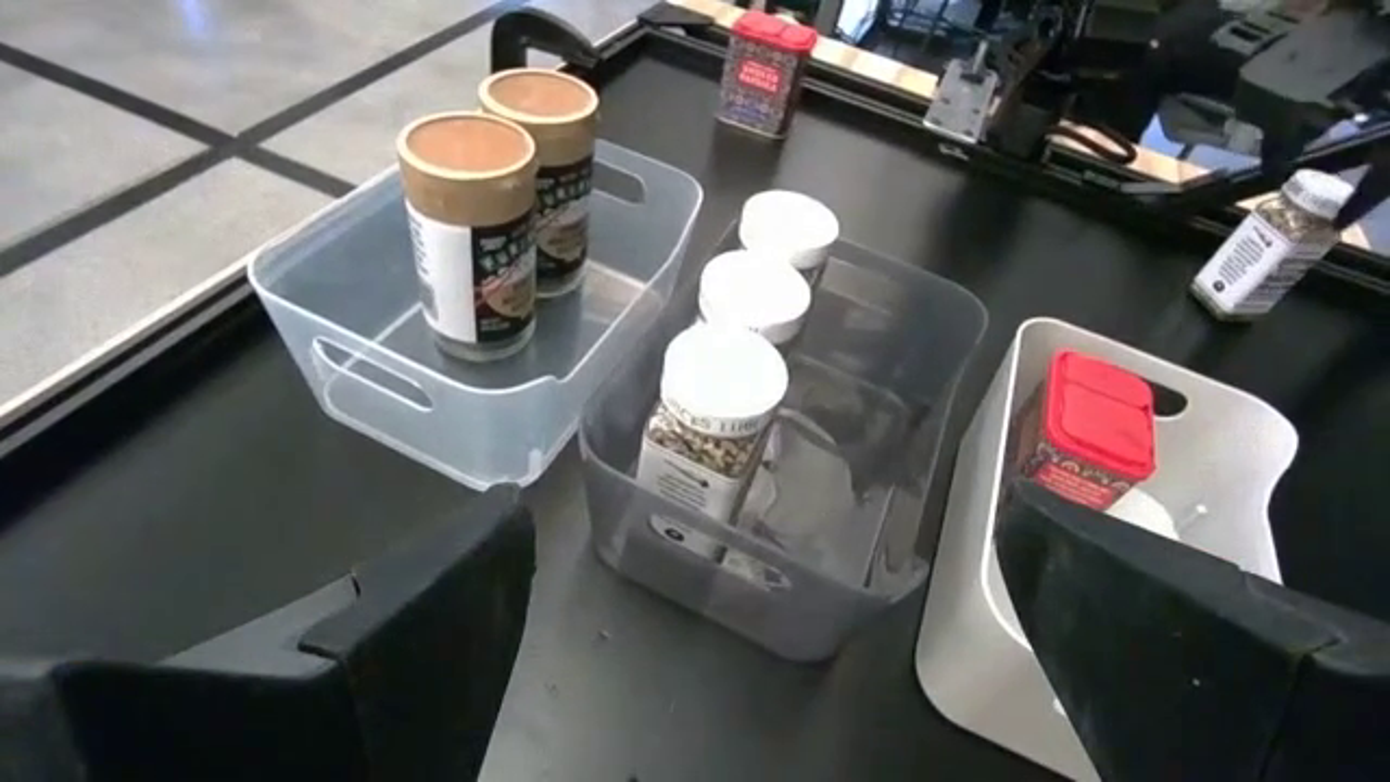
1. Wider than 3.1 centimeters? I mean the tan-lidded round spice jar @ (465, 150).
Yes.
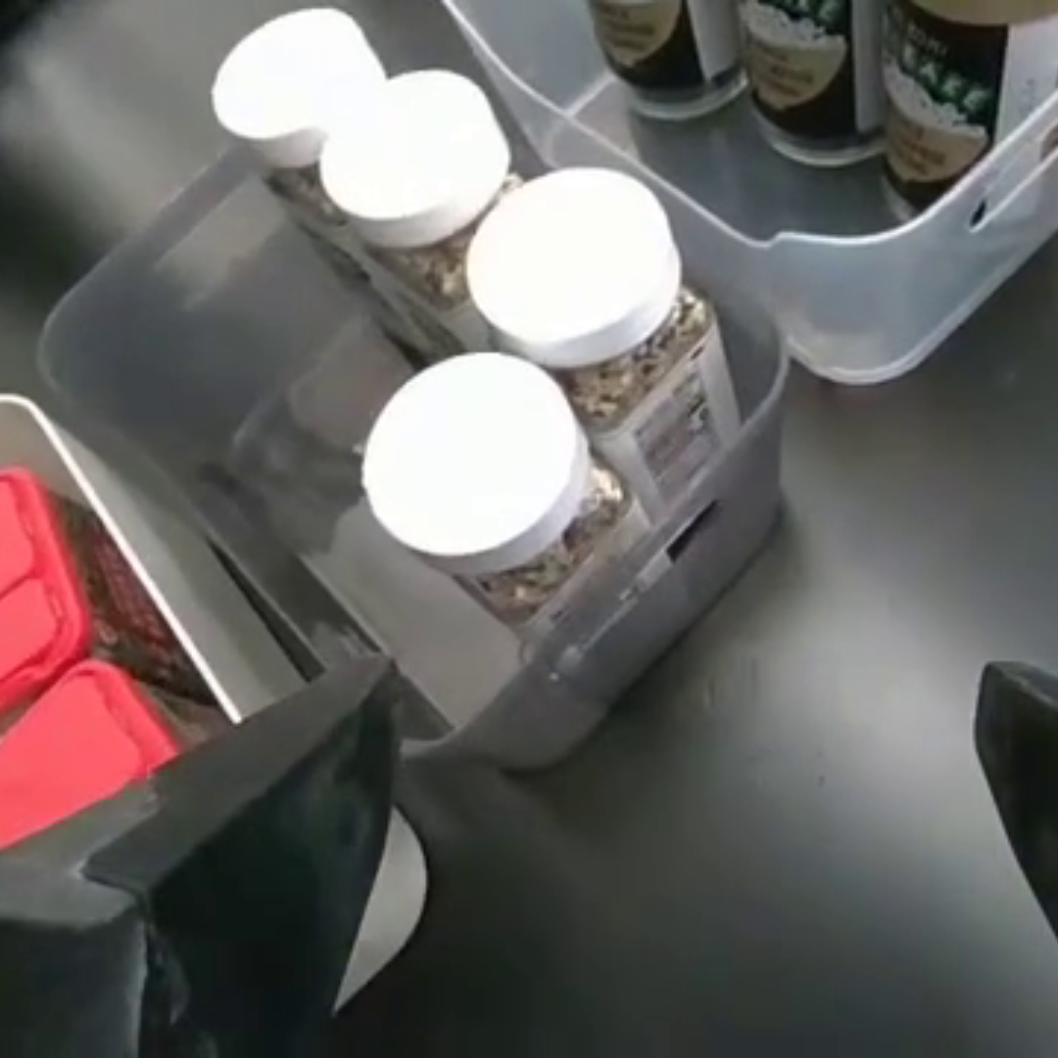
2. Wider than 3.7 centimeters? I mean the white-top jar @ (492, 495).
Yes.
